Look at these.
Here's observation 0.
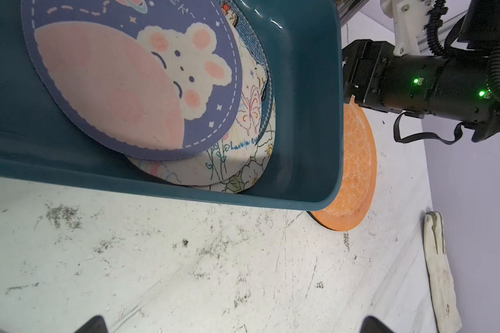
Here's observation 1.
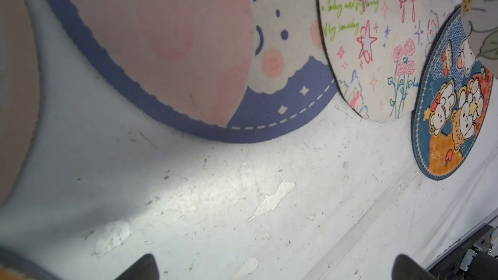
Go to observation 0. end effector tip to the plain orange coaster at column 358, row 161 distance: 37.7 centimetres
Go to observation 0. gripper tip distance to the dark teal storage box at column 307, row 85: 28.8 centimetres
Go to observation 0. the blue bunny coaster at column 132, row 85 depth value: 19.9 centimetres
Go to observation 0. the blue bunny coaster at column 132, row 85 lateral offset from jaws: left 8.4 centimetres
